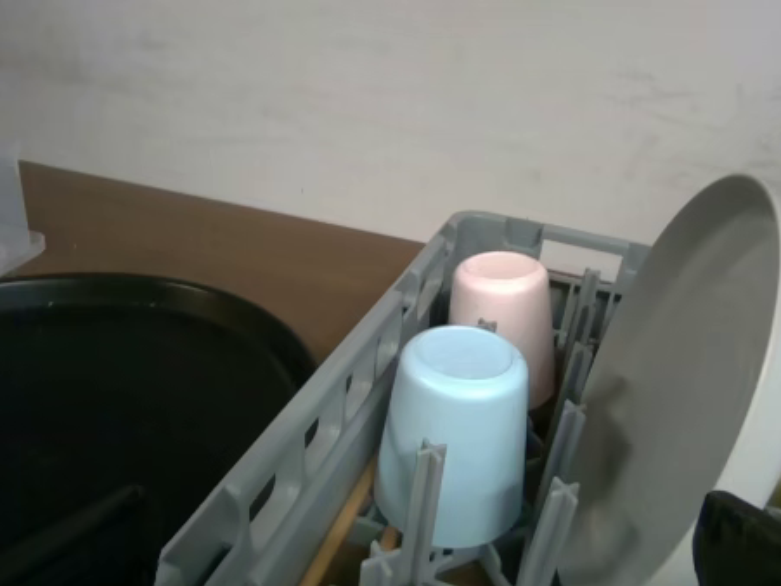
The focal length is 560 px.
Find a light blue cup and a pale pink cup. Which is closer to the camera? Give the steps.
Light blue cup: at (461, 378), depth ≈ 23.2 cm
Pale pink cup: at (501, 279), depth ≈ 32.7 cm
Comparison: 23.2 < 32.7
Answer: light blue cup
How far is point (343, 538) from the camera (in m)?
0.262
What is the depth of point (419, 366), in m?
0.238
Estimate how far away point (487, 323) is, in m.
0.319
